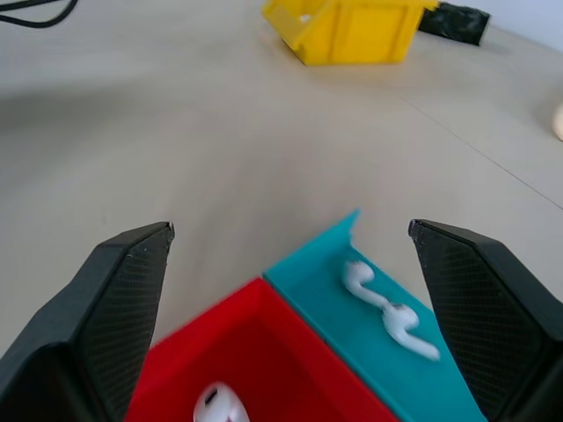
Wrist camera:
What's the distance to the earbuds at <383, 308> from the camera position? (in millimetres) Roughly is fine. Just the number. 181
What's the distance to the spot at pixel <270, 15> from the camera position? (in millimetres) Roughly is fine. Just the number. 447
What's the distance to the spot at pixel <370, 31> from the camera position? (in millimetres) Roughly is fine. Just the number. 411
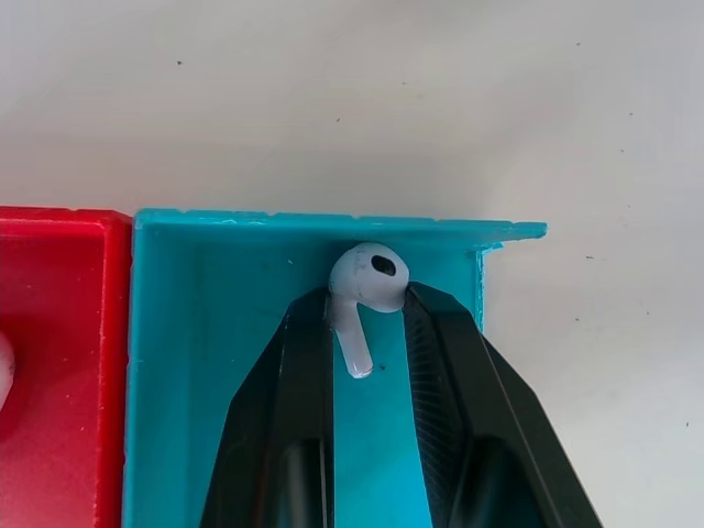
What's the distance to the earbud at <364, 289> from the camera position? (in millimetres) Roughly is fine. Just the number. 92
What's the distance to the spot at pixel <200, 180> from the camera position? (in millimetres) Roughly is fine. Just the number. 109
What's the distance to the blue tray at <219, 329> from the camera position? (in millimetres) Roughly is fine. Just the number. 104
